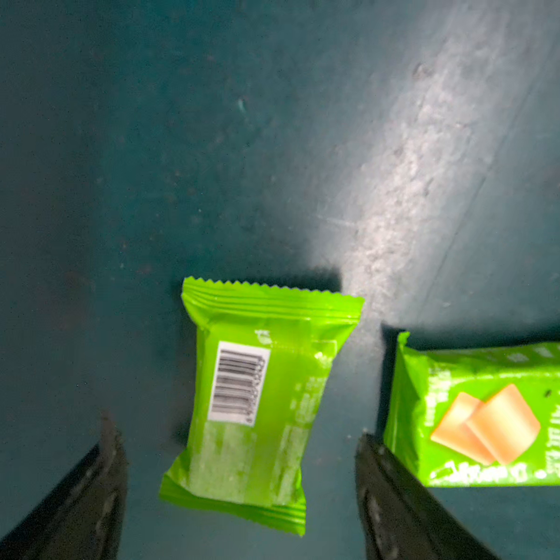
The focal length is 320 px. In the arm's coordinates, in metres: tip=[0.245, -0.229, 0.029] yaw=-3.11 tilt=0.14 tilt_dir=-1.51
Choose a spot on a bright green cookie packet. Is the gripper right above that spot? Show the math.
Bright green cookie packet: at (254, 399)
Where the gripper would land: (242, 441)
Offset right in the image ≈ 0.003 m
Offset up in the image ≈ 0.015 m
Image right, in the arm's axes = (cos(yaw), sin(yaw)) = (cos(-3.11), sin(-3.11)) = (-1.000, -0.032)
Image up, in the arm's axes = (-sin(yaw), cos(yaw)) = (0.032, -1.000)
Move = offset right · image right + offset up · image up = 0.003 · (-1.000, -0.032) + 0.015 · (0.032, -1.000) = (-0.003, -0.015) m
Goal = tip + move = (0.245, -0.229) + (-0.003, -0.015) = (0.242, -0.244) m
Length of the move = √((-0.003)² + (-0.015)²) = 0.015 m
Lined up (within 0.02 m)? 0.015 < 0.02, so yes
